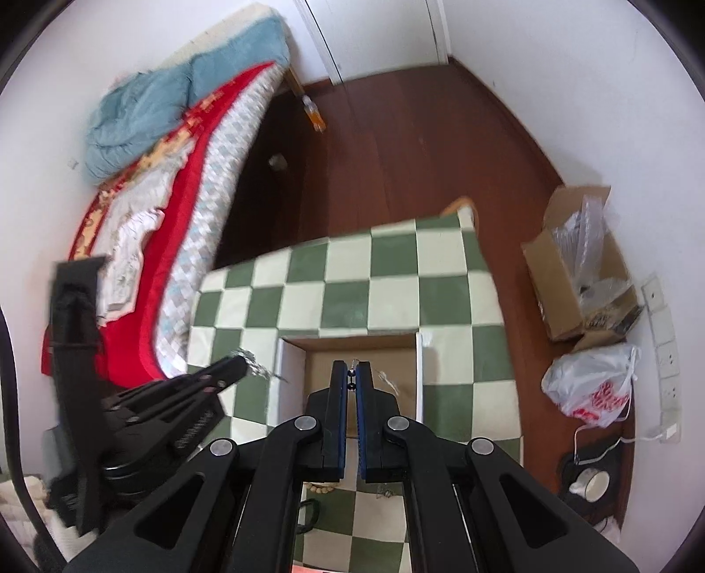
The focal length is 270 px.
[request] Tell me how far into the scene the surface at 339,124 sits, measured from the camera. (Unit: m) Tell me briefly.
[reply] 1.364 m from the camera.
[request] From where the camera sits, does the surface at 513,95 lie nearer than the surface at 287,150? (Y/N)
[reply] Y.
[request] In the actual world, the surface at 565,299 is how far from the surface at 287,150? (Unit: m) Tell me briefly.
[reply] Roughly 1.530 m.
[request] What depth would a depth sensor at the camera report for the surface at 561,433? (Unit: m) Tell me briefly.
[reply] 0.561 m, roughly.
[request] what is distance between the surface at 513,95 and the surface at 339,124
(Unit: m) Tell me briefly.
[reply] roughly 1.000 m
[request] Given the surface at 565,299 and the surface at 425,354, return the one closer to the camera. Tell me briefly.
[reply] Looks like the surface at 425,354.
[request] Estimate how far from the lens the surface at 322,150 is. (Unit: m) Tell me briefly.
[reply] That's 1.302 m.
